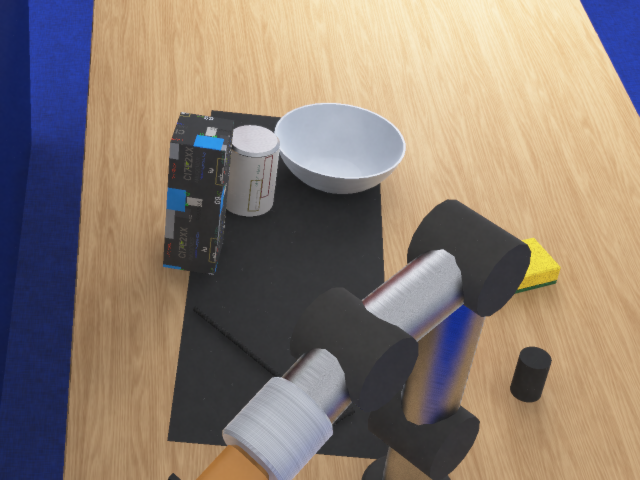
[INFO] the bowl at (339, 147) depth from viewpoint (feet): 6.5
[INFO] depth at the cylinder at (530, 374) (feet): 5.3
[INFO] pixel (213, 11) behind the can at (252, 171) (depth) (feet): 1.6
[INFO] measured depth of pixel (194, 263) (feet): 5.7
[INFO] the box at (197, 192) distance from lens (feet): 5.5
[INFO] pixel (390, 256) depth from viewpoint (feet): 6.0
